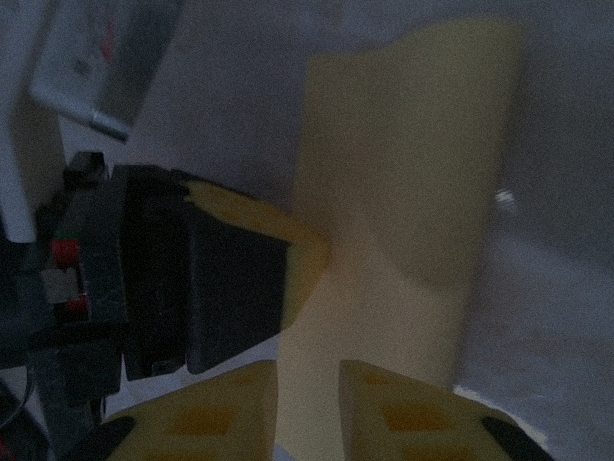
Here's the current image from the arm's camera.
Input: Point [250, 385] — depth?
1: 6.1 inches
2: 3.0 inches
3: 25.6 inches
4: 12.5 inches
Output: 2
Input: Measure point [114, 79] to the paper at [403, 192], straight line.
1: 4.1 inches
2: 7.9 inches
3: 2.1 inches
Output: 1
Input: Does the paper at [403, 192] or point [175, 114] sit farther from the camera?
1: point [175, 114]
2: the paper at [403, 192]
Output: 1
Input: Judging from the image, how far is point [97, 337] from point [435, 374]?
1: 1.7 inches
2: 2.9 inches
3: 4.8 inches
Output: 3
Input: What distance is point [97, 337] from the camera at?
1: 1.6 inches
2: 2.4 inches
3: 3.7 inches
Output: 3
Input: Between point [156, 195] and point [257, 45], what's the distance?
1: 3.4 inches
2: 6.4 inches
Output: 1
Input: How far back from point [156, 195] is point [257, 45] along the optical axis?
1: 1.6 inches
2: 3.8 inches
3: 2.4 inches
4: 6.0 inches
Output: 1
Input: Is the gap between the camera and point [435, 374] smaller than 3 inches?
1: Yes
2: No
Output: 2
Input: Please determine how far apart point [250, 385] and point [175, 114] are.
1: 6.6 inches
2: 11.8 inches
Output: 1
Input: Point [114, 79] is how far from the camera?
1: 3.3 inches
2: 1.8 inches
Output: 1
